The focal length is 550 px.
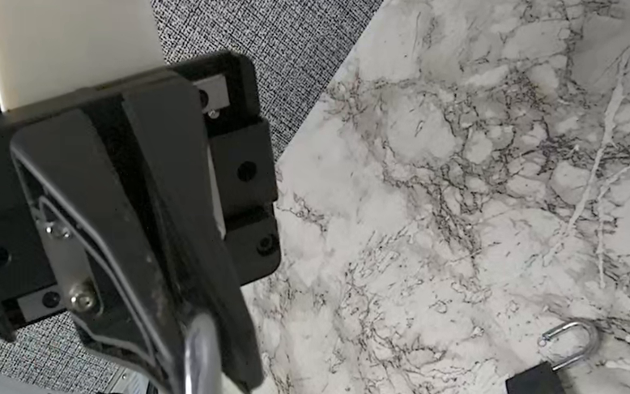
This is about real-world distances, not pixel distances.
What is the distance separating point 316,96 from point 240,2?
166 millimetres

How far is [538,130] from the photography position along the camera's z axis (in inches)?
18.08

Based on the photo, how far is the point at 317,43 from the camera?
0.795 meters

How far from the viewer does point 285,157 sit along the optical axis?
737 mm

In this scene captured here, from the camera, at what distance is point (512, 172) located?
456 millimetres

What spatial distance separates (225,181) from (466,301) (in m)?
0.298

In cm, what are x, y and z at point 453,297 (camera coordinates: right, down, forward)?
(10.2, 7.4, 43.6)

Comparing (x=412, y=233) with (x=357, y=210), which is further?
(x=357, y=210)

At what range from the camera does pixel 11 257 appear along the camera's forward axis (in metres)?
0.145

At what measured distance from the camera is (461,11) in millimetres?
603

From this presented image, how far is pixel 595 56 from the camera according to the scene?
45.6 cm

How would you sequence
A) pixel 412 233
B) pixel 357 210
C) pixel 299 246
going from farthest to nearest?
pixel 299 246
pixel 357 210
pixel 412 233

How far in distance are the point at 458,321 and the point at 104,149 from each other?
0.346m

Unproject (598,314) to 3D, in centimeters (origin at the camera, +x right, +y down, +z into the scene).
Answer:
(16.6, 6.8, 35.5)

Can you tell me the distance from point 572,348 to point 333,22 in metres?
0.554

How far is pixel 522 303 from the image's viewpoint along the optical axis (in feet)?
1.286

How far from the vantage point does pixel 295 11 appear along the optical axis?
76.7 cm

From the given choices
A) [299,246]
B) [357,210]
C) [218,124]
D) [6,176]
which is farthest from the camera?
[299,246]

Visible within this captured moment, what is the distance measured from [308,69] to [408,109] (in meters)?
0.253

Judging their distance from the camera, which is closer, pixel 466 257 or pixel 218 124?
pixel 218 124

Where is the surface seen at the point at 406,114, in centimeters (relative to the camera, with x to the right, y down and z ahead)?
(8.7, -7.5, 58.7)

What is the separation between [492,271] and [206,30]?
1.574 feet

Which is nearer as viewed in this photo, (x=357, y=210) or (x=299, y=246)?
(x=357, y=210)
